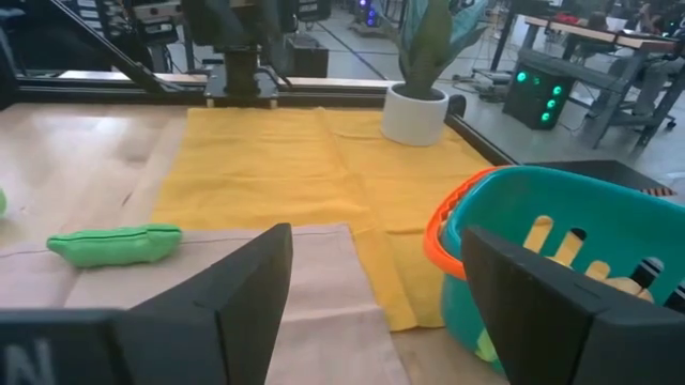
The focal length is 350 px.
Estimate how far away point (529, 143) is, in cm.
284.0
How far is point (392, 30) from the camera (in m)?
0.51
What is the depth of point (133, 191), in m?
0.38
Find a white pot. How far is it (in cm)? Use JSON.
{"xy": [412, 116], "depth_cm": 52.2}
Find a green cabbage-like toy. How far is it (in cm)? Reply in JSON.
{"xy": [126, 245], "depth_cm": 27.6}
